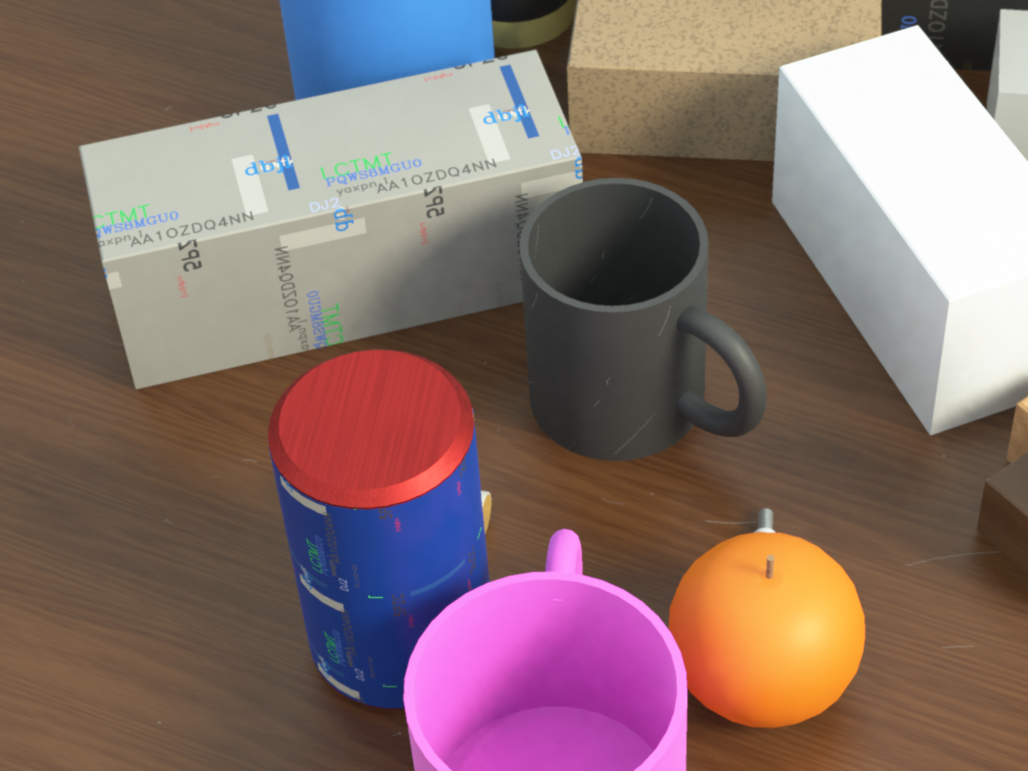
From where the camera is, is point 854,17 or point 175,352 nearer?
point 175,352

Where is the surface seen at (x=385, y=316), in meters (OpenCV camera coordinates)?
(-0.051, -0.028, 0.894)

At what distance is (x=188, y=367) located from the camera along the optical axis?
887mm

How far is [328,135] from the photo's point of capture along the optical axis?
2.863 feet

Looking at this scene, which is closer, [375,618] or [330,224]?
[375,618]

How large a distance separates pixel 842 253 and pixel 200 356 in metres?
0.256

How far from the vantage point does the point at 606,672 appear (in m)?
0.753

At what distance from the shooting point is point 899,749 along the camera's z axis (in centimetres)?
76.4

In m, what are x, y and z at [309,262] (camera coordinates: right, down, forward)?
(-0.079, -0.047, 0.862)

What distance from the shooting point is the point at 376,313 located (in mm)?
892

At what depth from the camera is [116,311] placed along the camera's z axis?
85.4cm

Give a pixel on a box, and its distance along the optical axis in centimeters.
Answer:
[325, 215], 84.6 centimeters

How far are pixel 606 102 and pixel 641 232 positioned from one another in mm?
111

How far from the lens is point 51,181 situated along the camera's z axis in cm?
97.1

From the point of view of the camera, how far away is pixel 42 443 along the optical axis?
0.873 meters

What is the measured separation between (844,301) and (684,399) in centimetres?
9.7

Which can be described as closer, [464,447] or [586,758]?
[464,447]

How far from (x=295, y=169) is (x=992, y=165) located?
26.4 cm
